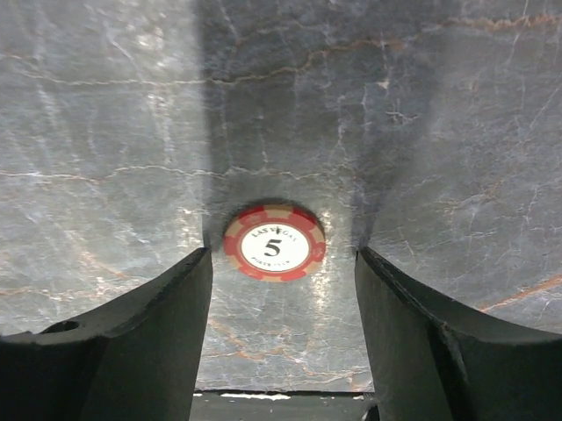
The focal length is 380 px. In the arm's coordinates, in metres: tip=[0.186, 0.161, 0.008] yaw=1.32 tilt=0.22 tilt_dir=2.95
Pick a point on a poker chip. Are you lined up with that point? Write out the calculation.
Poker chip: at (274, 236)
Going straight down, the gripper lands at: (283, 254)
Offset right in the image ≈ -0.003 m
Offset up in the image ≈ 0.009 m
Image right, in the arm's axes = (cos(yaw), sin(yaw)) = (cos(1.32), sin(1.32)) = (0.248, 0.969)
Image up, in the arm's axes = (-sin(yaw), cos(yaw)) = (-0.969, 0.248)
Move = offset right × image right + offset up × image up = -0.003 × (0.248, 0.969) + 0.009 × (-0.969, 0.248) = (-0.009, -0.001) m
New position = tip + move = (0.186, 0.161) + (-0.009, -0.001) = (0.177, 0.160) m
Distance to move = √((-0.009)² + (-0.001)²) = 0.009 m
Lined up (within 0.02 m)? 0.009 < 0.02, so yes
